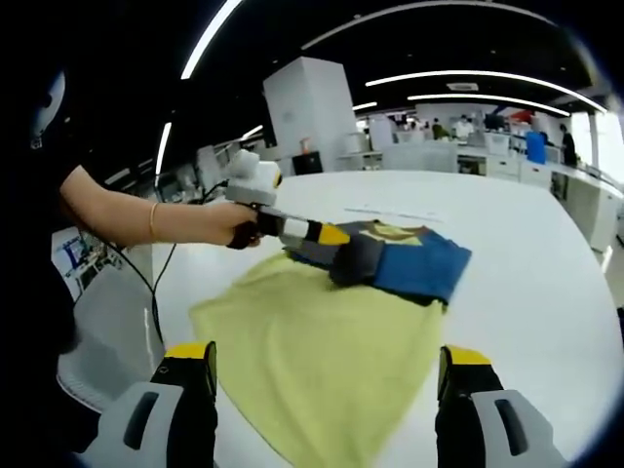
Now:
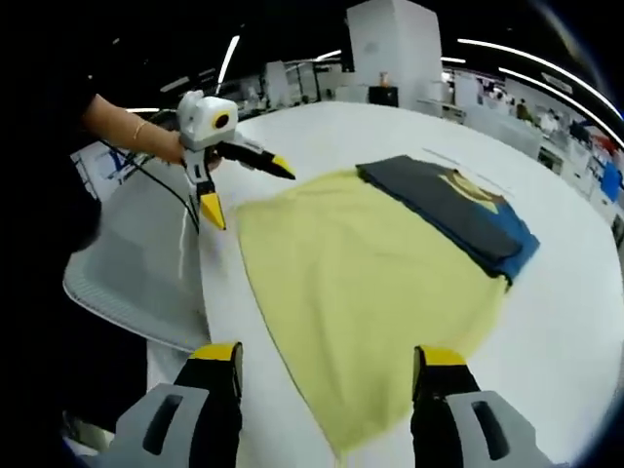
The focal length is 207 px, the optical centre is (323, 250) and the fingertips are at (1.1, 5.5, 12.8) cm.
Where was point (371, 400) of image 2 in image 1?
[341, 450]
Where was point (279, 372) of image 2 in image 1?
[254, 439]
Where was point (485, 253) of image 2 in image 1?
[414, 287]
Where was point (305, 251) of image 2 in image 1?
[253, 334]
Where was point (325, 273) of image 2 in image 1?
[273, 351]
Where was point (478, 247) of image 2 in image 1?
[406, 284]
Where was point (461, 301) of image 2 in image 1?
[399, 338]
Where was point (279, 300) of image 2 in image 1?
[239, 381]
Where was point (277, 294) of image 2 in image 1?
[237, 377]
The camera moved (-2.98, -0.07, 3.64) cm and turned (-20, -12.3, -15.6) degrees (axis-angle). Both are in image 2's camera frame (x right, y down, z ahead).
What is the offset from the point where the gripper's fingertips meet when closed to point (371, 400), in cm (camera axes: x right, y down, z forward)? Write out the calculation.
Match in image 1: (341, 450)
Lens distortion: too large to triangulate
Depth: about 12.4 cm
Right of the camera: about 3.6 cm
Down from the camera: about 11.4 cm
Offset = (right, down, depth) - fingertips = (3.6, 11.4, 12.4) - (1.1, 5.5, 12.8) = (2.5, 5.9, -0.4) cm
Between the fingers? no
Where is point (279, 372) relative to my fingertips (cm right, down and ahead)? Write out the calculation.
Match in image 1: (254, 439)
Lens distortion: too large to triangulate
Depth: about 15.0 cm
Right of the camera: about -3.7 cm
Down from the camera: about 10.3 cm
Offset = (right, down, depth) - fingertips = (-3.7, 10.3, 15.0) - (1.1, 5.5, 12.8) = (-4.8, 4.8, 2.2) cm
Between the fingers? no
